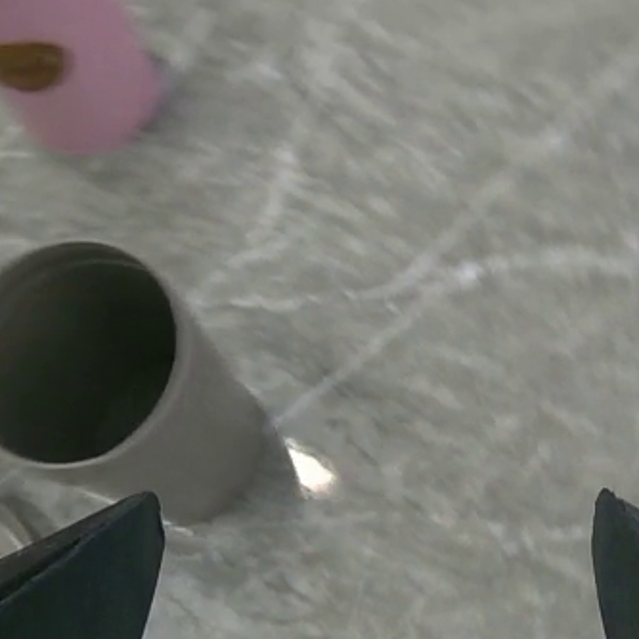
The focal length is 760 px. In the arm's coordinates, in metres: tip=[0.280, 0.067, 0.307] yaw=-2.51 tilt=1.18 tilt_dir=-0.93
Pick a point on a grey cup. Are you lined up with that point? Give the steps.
Grey cup: pixel (88, 374)
Spot straight below the gripper: (411, 605)
Gap right in the image ≈ -0.184 m
Gap up in the image ≈ 0.127 m
Image right, in the arm's axes = (cos(yaw), sin(yaw)) = (cos(-2.51), sin(-2.51)) = (-0.807, -0.590)
Image up, in the arm's axes = (-sin(yaw), cos(yaw)) = (0.590, -0.807)
Move = gap right * image right + gap up * image up = -0.184 * (-0.807, -0.590) + 0.127 * (0.590, -0.807) = (0.223, 0.006) m
Target = tip + move = (0.280, 0.067) + (0.223, 0.006) = (0.503, 0.073) m
Distance to move = sqrt(0.223^2 + 0.006^2) = 0.223 m
Lined up (within 0.02 m)? 0.223 >= 0.02, so no
